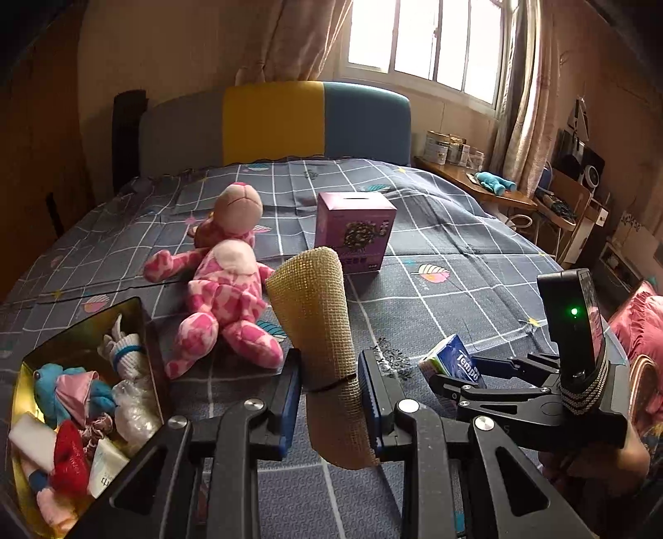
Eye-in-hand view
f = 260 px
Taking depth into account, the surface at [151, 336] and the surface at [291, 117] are 0.86 meters apart.
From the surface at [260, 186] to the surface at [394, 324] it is 0.52 meters.
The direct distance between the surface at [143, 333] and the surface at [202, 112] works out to 0.87 meters.
